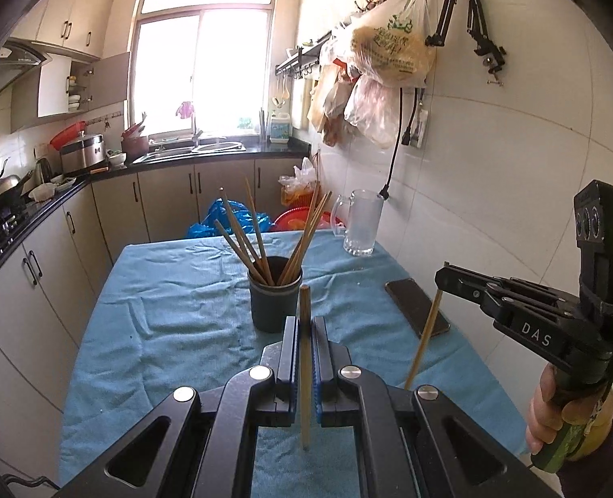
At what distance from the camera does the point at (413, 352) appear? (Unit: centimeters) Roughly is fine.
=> The point at (413, 352) sits 36 cm from the camera.
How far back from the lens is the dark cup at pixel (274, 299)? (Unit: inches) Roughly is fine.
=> Looking through the camera, the dark cup at pixel (274, 299) is about 14 in away.
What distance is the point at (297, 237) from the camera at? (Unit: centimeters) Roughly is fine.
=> Seen from the camera, the point at (297, 237) lies at a depth of 66 cm.
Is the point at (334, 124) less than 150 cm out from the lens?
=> yes
